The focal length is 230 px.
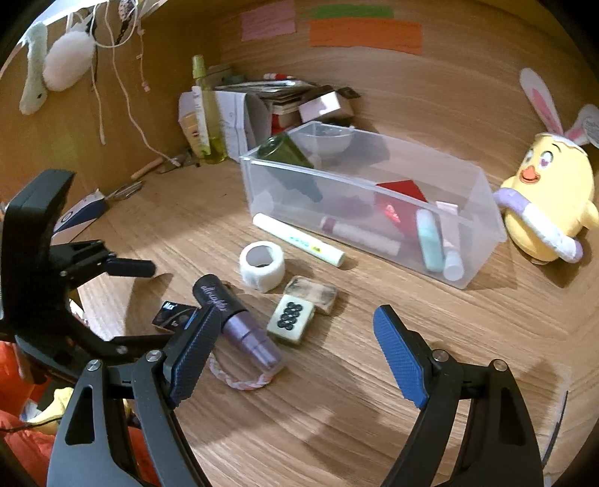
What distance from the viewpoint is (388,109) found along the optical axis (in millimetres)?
324

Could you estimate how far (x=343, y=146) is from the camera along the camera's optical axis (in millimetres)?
311

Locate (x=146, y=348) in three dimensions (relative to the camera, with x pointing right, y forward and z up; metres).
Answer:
(-0.099, 0.120, -0.066)

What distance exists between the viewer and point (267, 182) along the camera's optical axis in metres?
0.224

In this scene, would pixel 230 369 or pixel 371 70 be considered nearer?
pixel 230 369

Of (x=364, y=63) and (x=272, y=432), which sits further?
(x=364, y=63)

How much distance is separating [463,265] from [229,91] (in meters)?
0.403

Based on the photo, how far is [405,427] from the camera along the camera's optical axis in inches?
4.15

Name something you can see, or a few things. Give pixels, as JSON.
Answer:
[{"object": "clear bin", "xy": [483, 232]}]

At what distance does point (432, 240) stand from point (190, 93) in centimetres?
49.4

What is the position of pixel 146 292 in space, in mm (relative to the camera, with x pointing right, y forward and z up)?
(-150, 195, -44)

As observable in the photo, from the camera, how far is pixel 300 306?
0.541 feet

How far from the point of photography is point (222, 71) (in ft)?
1.276

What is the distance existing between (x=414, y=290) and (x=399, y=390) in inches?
3.61

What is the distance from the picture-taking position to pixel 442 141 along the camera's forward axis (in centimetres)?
29.8

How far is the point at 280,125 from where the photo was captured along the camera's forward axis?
0.355m

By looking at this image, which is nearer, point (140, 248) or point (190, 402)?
point (190, 402)

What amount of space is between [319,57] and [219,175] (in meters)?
0.293
